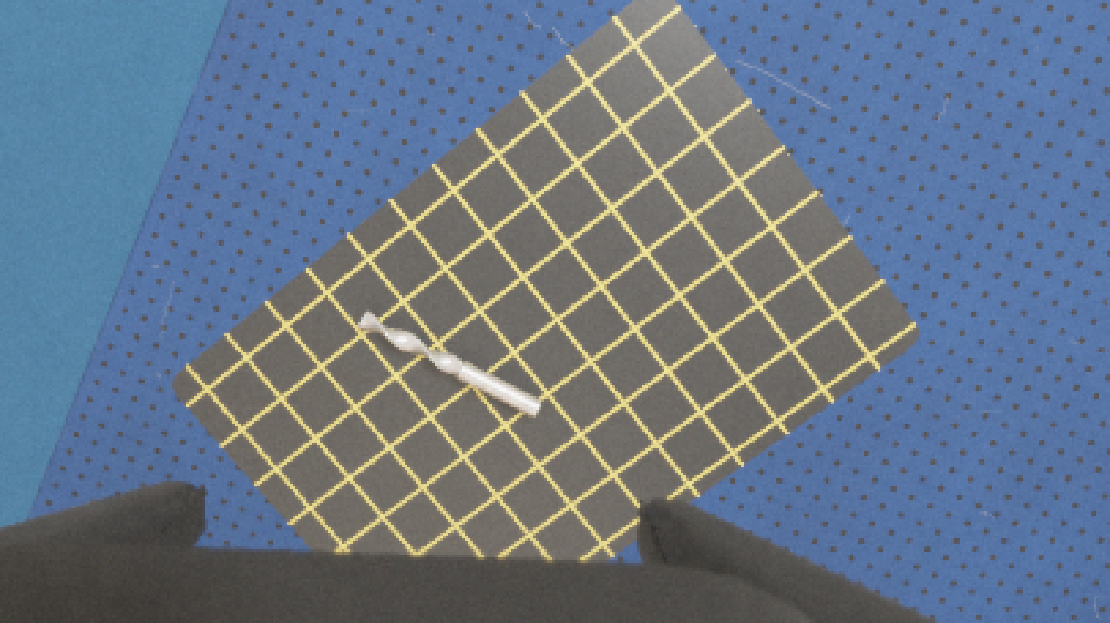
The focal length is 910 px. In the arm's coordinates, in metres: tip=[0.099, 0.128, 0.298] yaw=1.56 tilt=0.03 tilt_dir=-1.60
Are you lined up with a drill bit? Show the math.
Drill bit: at (455, 367)
Spot straight below the gripper: (489, 250)
Offset right in the picture ~ -0.014 m
Offset up in the picture ~ -0.057 m
Picture right, in the arm's axes = (cos(yaw), sin(yaw)) = (cos(1.56), sin(1.56)) = (0.011, 1.000)
Picture up, in the arm's axes = (-sin(yaw), cos(yaw)) = (-1.000, 0.011)
Move = offset right * picture right + offset up * picture up = -0.014 * (0.011, 1.000) + (-0.057) * (-1.000, 0.011) = (0.057, -0.015) m
Goal = tip + move = (0.099, 0.128) + (0.057, -0.015) = (0.156, 0.113) m
Distance to move = sqrt(0.057**2 + (-0.015)**2) = 0.059 m
Lined up (within 0.02 m)? 0.059 >= 0.02, so no
